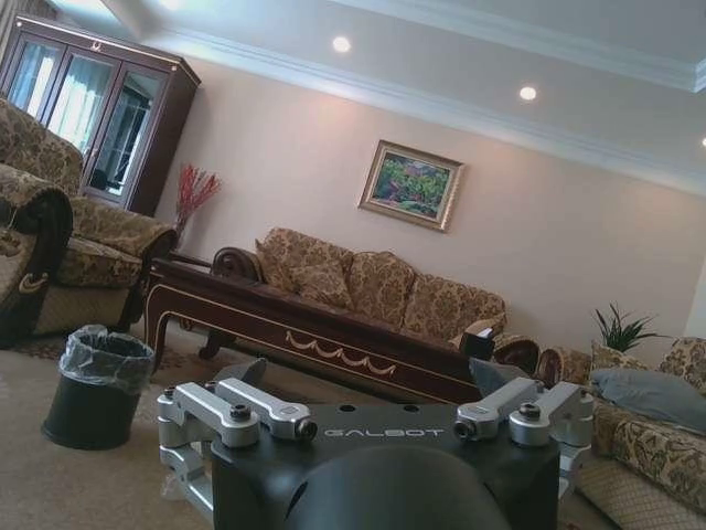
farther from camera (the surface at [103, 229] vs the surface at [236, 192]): surface at [236, 192]
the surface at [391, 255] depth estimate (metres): 3.6
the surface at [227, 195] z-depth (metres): 3.9
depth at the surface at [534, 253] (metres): 3.7
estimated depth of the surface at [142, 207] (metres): 3.7
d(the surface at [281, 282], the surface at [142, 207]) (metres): 1.6
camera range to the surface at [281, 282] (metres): 3.1
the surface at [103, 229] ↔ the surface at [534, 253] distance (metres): 3.2
